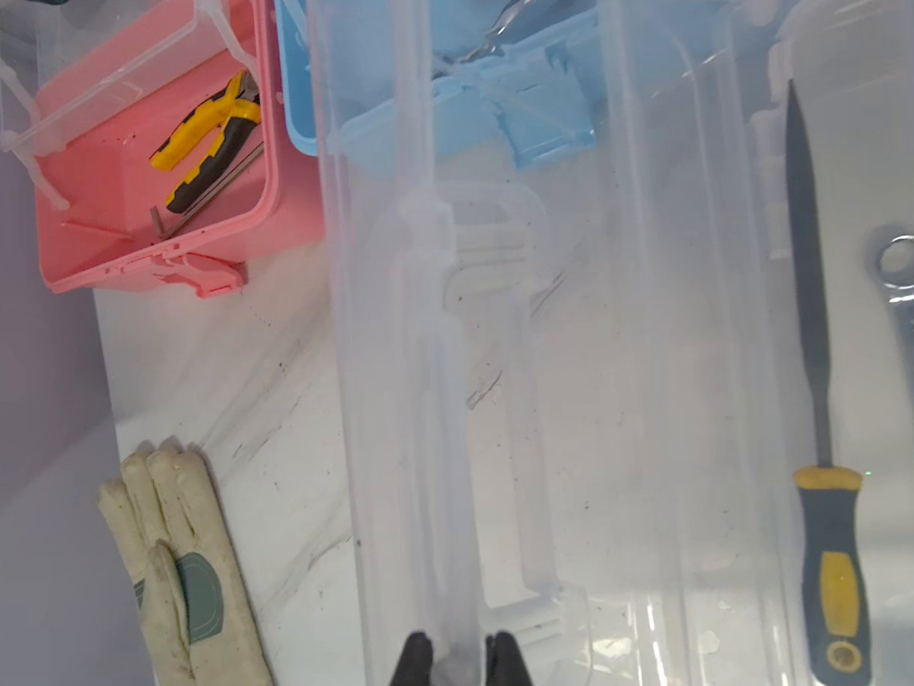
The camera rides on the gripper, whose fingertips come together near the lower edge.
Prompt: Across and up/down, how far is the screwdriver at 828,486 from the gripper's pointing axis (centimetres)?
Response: The gripper should go 16.1 centimeters to the right and 5.3 centimeters down.

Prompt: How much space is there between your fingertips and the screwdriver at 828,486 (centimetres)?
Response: About 20.6 centimeters from the screwdriver at 828,486.

